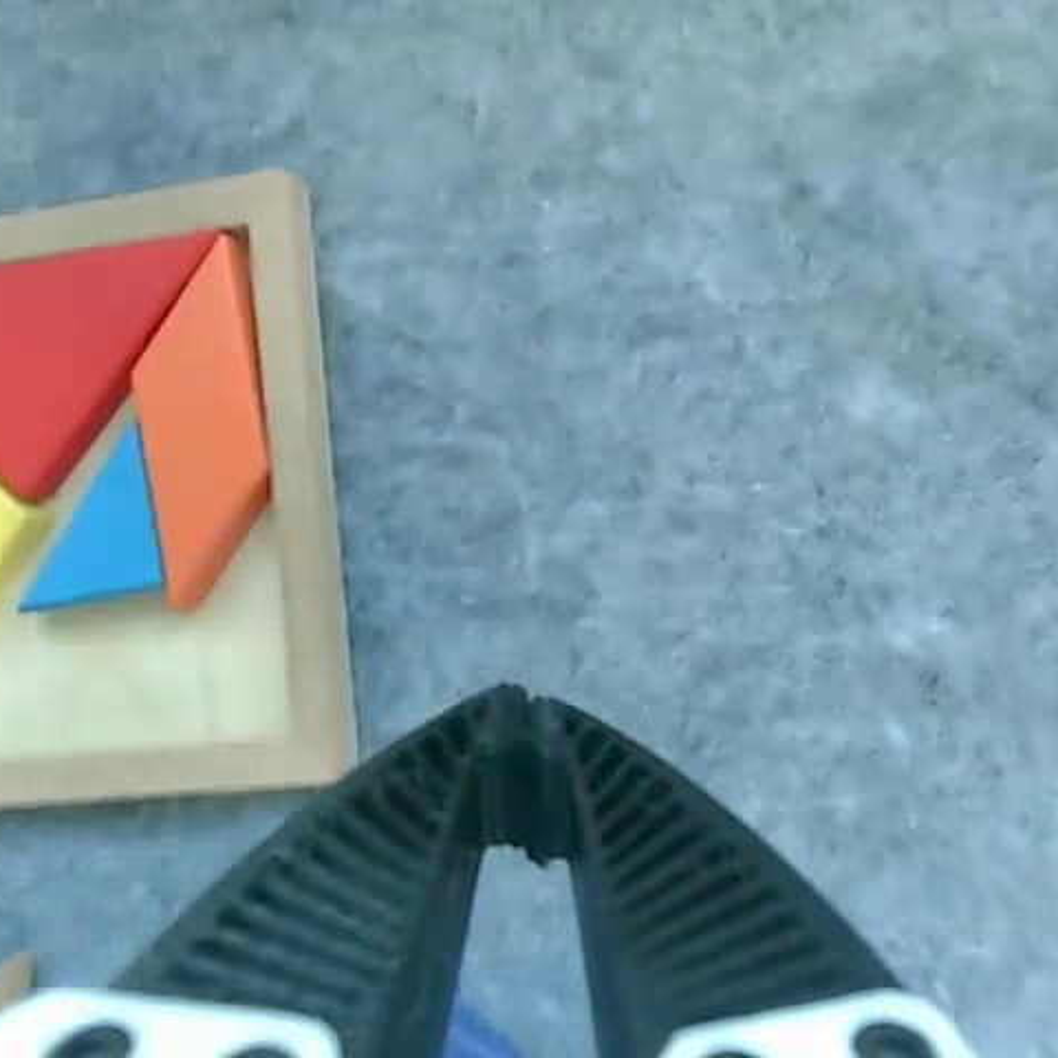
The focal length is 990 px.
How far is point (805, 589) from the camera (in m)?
0.182
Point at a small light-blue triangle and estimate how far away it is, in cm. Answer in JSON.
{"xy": [104, 556], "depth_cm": 19.6}
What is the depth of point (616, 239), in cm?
19.0
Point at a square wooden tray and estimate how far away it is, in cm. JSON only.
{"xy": [142, 715], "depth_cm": 20.2}
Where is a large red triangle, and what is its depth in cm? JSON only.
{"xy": [16, 353], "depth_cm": 20.1}
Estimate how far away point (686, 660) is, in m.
0.185
